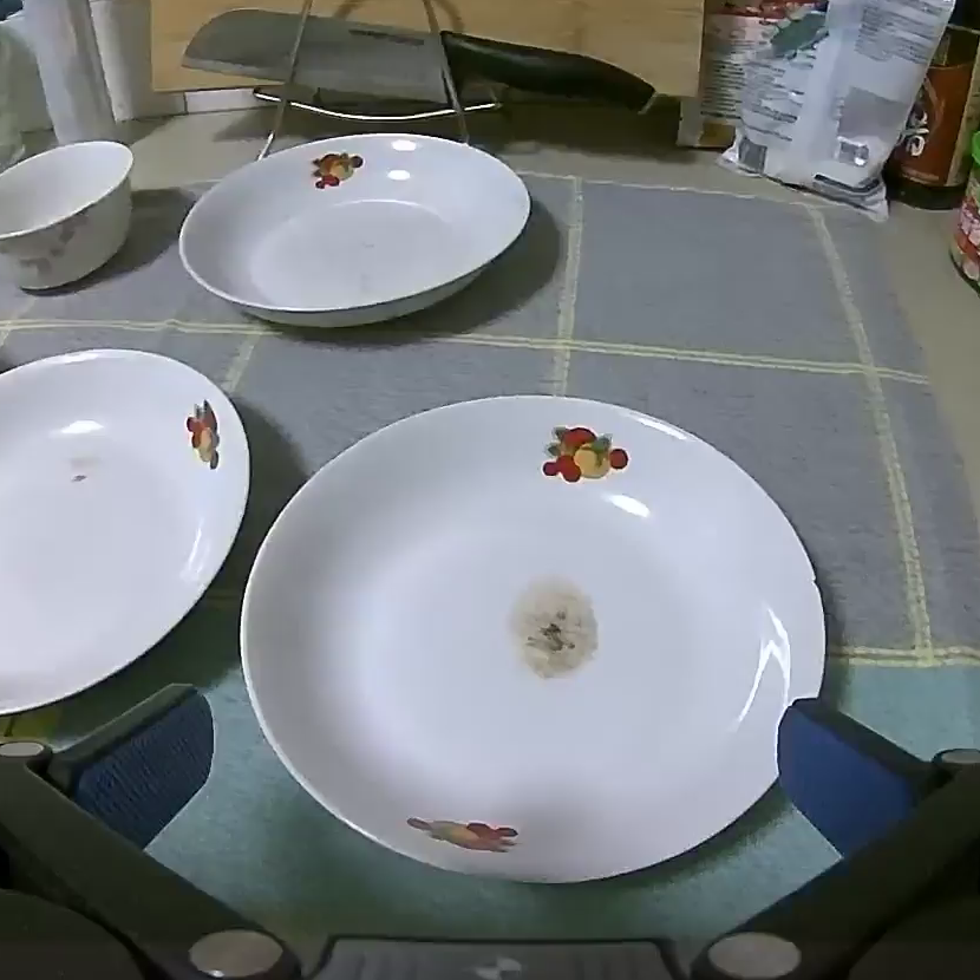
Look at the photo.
For a robot that picked up the big fruit-print plate @ (530, 632), which way would it carry it to reach the glossy white shallow plate @ (366, 227), left or right in the frame? left
Does the big fruit-print plate @ (530, 632) come in narrower than 8.8 inches? Answer yes or no. Yes
If the robot picked up the glossy white shallow plate @ (366, 227) and carried it to the big fruit-print plate @ (530, 632), would that object end up farther from the camera or closer to it than where it started? closer
Relative to the glossy white shallow plate @ (366, 227), is the big fruit-print plate @ (530, 632) up or down in the image? down
